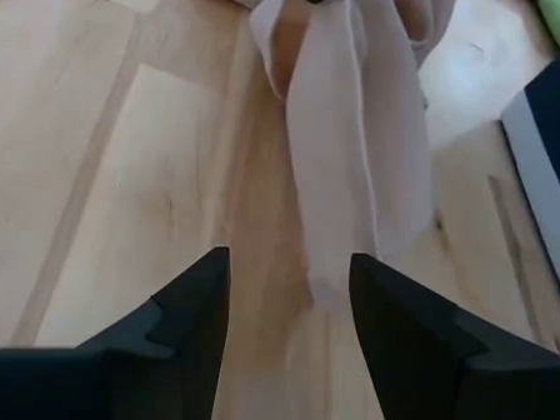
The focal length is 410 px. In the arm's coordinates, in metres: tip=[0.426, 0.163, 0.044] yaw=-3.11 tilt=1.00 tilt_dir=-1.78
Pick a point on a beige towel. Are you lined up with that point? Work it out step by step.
Beige towel: pixel (345, 46)
Spot straight below the gripper: (234, 319)
Offset right in the picture ≈ 0.005 m
Offset up in the picture ≈ 0.055 m
Picture right, in the arm's axes = (cos(yaw), sin(yaw)) = (cos(-3.11), sin(-3.11)) = (-1.000, -0.032)
Picture up, in the arm's axes = (-sin(yaw), cos(yaw)) = (0.032, -1.000)
Move = offset right × picture right + offset up × picture up = 0.005 × (-1.000, -0.032) + 0.055 × (0.032, -1.000) = (-0.003, -0.055) m
Goal = tip + move = (0.426, 0.163) + (-0.003, -0.055) = (0.423, 0.108) m
Distance to move = √((-0.003)² + (-0.055)²) = 0.055 m
Lined up (within 0.02 m)? 0.055 ≥ 0.02, so no
